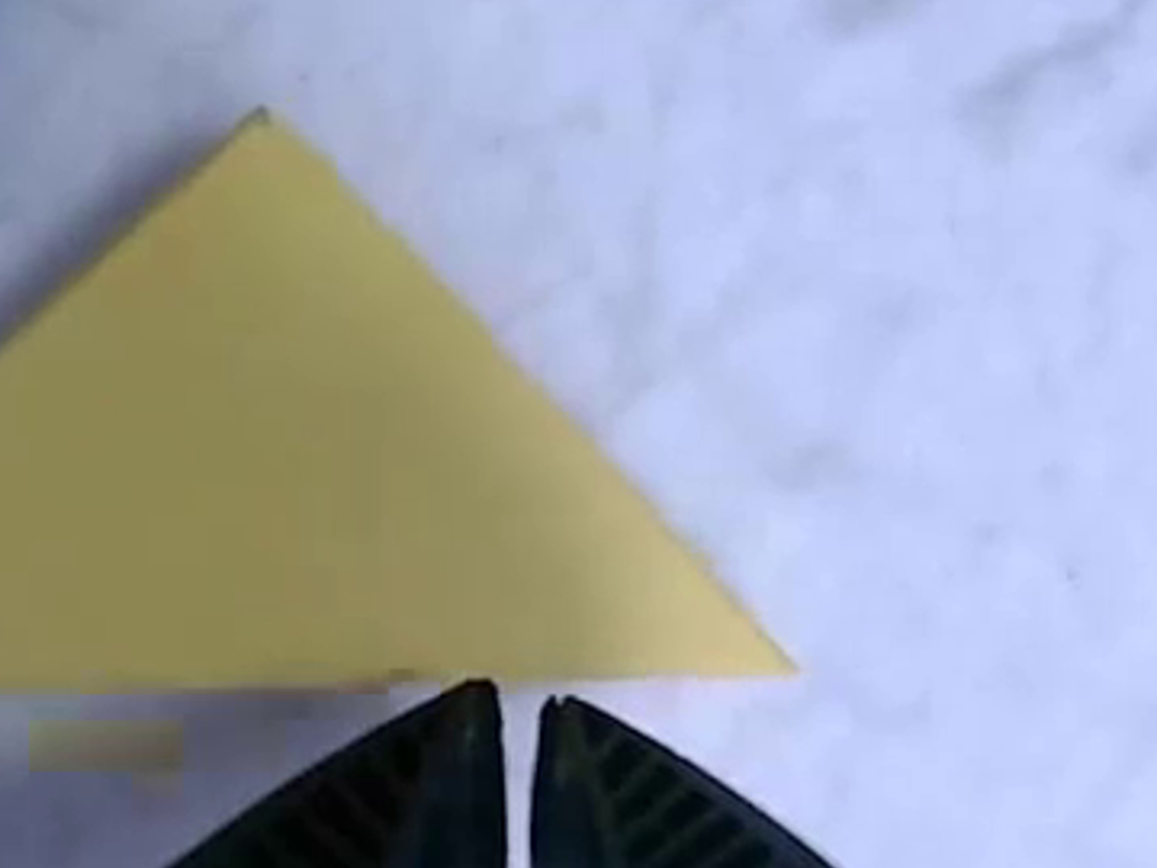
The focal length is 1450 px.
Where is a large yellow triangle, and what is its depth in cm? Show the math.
Pixel: (255, 464)
Endpoints: (205, 166), (217, 687)
Size in the image = √((217 − 205)² + (687 − 166)²) = 521 px
Actual size ≈ 4.5 cm
Distance from the camera = focal length × actual size ÷ size in the image = 1450 × 4.5 ÷ 521 = 12.5 cm
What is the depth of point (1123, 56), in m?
0.155
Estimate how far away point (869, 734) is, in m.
0.145
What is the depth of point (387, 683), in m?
0.132
